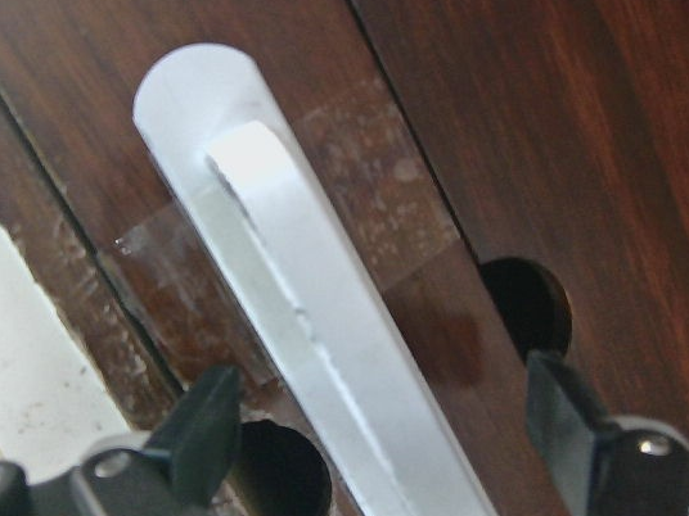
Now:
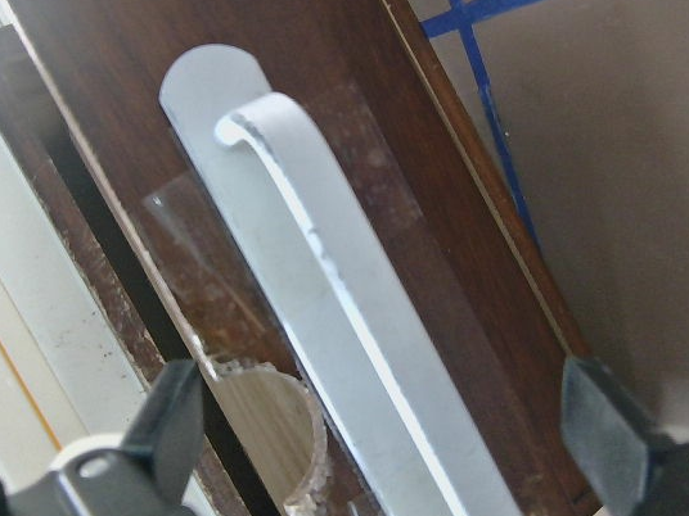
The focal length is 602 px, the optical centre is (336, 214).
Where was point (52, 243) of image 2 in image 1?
out of view
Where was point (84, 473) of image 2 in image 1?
on the gripper
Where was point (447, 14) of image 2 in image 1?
out of view
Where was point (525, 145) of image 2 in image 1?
out of view
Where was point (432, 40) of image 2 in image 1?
out of view
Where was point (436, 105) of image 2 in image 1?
out of view
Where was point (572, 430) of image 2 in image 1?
on the gripper
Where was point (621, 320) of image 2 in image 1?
out of view
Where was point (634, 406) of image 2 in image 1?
on the gripper
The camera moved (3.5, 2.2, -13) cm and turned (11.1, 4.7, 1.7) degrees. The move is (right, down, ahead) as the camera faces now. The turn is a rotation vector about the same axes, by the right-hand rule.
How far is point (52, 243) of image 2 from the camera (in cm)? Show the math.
Same point in image 1: out of view, so can't triangulate
Depth ≈ 25.3 cm
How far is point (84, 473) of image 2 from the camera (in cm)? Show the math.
Same point in image 1: it moves with the camera, so can't triangulate
Depth ≈ 9.4 cm
